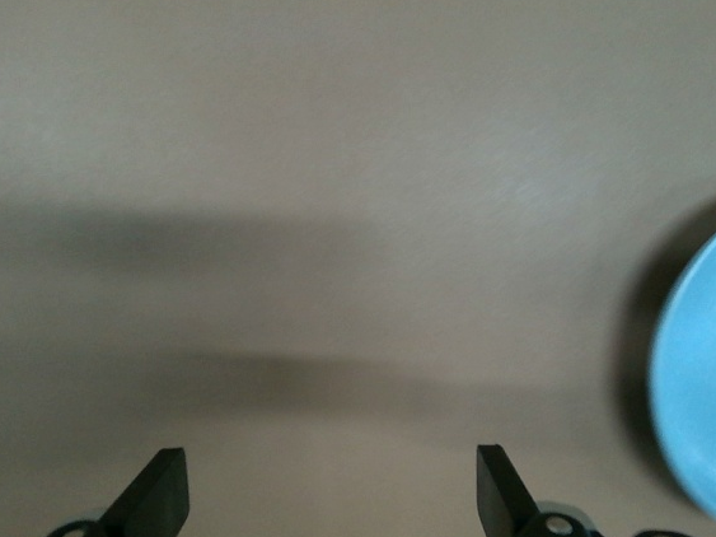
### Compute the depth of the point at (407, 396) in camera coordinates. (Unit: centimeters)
26.7 cm

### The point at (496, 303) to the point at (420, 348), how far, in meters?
0.047 m

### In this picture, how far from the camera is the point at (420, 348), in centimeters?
26.5 cm

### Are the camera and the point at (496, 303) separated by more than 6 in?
Yes

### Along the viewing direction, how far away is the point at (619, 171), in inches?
10.1 in

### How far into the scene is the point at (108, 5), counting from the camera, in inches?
9.7 in

